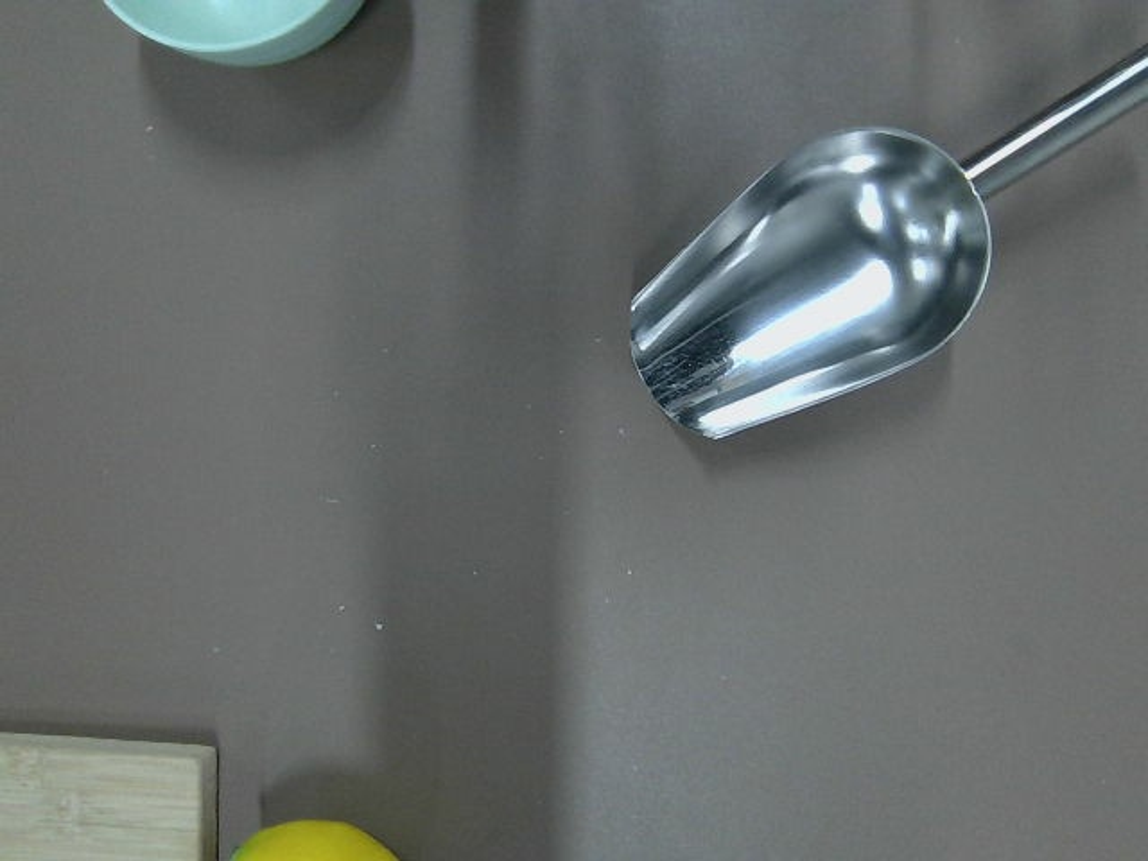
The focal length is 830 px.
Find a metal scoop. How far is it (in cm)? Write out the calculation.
Location: (843, 268)
Opposite edges: (858, 131), (949, 337)
Apparent span = sqrt((949 - 858)^2 + (337 - 131)^2) = 225 px
True span: about 9.1 cm
Depth = focal length * true span / apparent span = 830 * 9.1 / 225 = 33.6 cm
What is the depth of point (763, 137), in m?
0.370
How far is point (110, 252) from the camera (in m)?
0.400
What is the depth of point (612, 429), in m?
0.375
